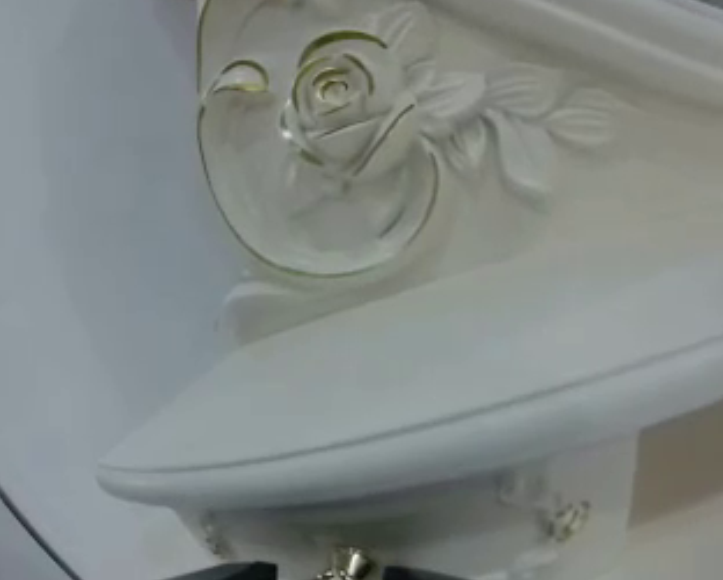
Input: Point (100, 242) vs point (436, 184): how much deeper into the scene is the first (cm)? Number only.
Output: 9.0
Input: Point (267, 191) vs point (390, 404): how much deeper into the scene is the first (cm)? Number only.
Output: 12.3
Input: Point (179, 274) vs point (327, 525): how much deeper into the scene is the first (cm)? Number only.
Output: 16.3
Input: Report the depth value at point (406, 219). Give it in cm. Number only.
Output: 18.0
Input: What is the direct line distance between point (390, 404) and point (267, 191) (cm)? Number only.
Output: 15.7
